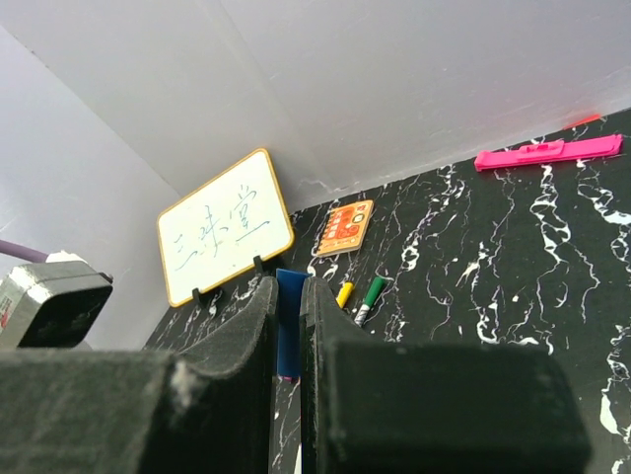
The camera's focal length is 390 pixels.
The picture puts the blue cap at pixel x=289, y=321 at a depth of 0.145 meters.
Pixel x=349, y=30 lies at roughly 0.522 meters from the camera.
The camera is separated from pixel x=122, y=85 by 0.736 meters.
